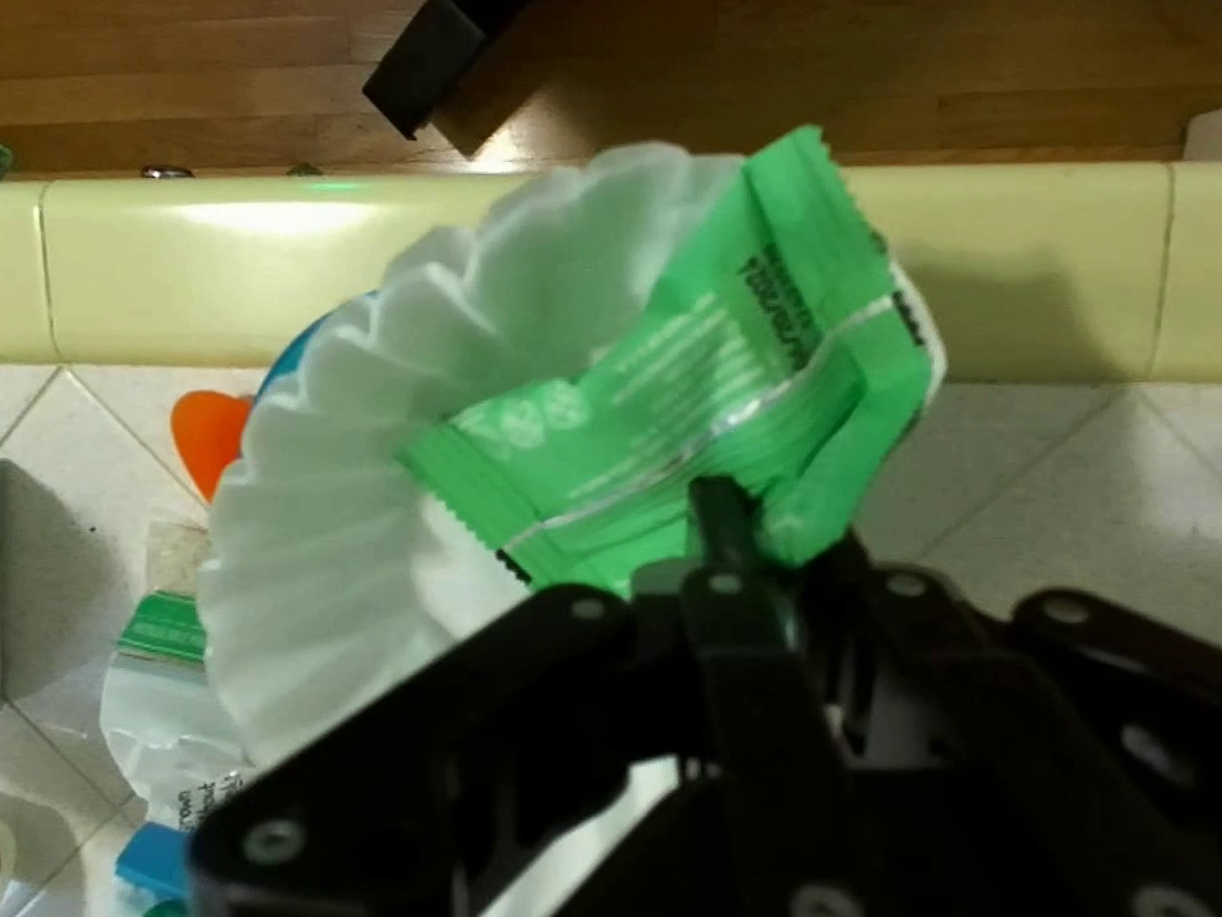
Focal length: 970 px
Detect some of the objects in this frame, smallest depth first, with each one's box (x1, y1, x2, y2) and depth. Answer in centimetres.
- white fluted bowl: [199, 144, 741, 767], 19.3 cm
- clear plastic packet: [100, 523, 254, 831], 24.8 cm
- orange plastic object: [170, 390, 252, 502], 28.4 cm

